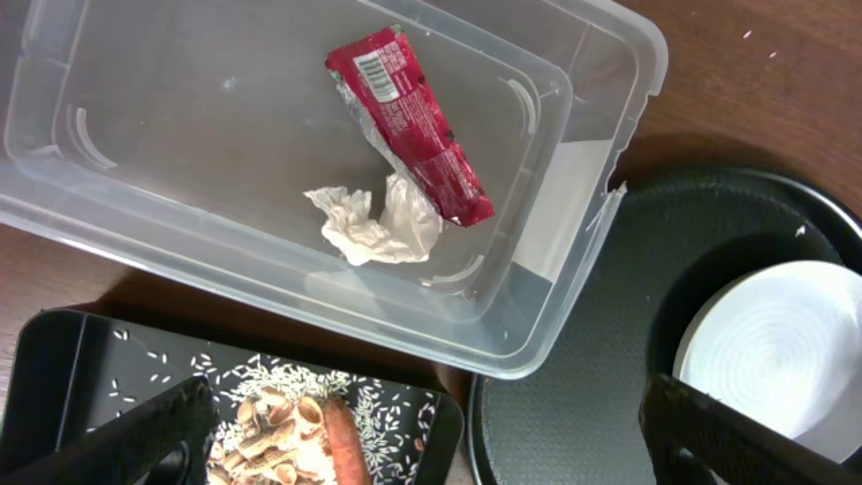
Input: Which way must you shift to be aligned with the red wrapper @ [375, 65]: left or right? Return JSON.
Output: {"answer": "left"}
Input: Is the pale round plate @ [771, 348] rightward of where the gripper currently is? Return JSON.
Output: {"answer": true}
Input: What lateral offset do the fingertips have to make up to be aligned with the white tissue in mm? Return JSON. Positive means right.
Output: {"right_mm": -23}
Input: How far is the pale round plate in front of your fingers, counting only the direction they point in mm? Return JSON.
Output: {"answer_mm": 210}
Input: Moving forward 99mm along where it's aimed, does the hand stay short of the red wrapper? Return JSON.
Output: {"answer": true}
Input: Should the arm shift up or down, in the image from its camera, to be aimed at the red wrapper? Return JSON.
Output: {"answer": "up"}
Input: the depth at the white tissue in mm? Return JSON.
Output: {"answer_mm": 272}
